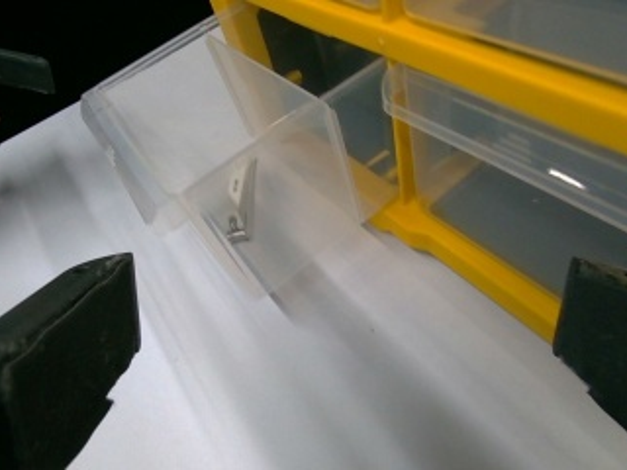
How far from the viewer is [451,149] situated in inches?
6.86

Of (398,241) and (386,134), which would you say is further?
(398,241)

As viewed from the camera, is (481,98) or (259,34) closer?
(481,98)

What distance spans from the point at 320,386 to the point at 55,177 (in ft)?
1.011

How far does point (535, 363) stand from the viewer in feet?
0.602

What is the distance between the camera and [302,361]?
0.209 meters

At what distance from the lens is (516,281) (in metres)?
0.186

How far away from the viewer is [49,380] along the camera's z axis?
61 mm

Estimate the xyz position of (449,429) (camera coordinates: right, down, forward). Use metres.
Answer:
(0.056, 0.080, 0.175)

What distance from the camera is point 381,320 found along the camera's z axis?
0.696ft

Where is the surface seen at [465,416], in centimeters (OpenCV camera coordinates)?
(6.3, 7.5, 17.7)

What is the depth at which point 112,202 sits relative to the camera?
32.5cm

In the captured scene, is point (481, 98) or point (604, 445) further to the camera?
point (604, 445)

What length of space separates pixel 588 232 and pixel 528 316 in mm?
53

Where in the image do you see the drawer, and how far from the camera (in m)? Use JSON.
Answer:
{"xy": [224, 165], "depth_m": 0.152}

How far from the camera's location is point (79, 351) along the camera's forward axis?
0.224ft

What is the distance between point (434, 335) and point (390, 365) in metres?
0.025

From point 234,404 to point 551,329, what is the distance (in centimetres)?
14.4
